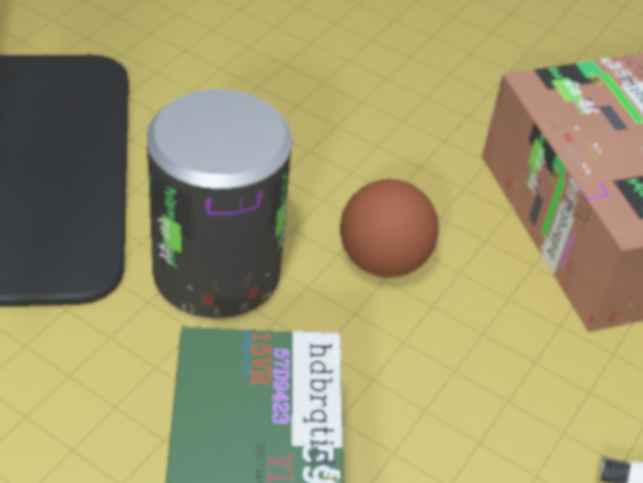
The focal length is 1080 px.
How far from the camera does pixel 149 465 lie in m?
0.53

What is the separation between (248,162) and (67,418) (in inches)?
6.33

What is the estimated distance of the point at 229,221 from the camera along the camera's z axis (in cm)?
53.9

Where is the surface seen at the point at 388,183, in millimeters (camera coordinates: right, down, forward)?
(37, -33, 608)

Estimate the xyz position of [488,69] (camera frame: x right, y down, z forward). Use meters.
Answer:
(0.119, -0.123, 0.778)

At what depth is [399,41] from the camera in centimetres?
79.2

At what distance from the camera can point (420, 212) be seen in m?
0.60

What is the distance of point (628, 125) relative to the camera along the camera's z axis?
637 millimetres

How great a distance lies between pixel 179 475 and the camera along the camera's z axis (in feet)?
1.51

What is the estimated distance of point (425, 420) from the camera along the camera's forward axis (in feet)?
1.86

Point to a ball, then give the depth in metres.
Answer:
(389, 227), 0.592 metres

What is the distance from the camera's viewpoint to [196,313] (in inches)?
23.33
